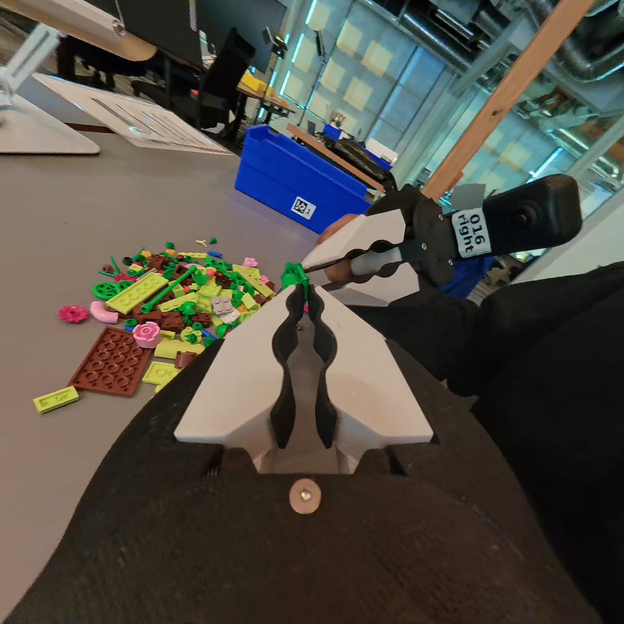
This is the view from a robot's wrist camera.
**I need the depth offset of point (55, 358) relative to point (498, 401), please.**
-0.14m.

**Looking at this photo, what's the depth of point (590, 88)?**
The camera is 3.02m from point (590, 88).

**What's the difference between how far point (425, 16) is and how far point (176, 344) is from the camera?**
Point (425, 16) is 4.39m farther back.

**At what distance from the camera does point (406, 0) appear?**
It's roughly 4.53m from the lens.

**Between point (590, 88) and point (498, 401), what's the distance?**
I get 4.73m.

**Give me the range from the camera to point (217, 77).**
The depth is 1.82m.

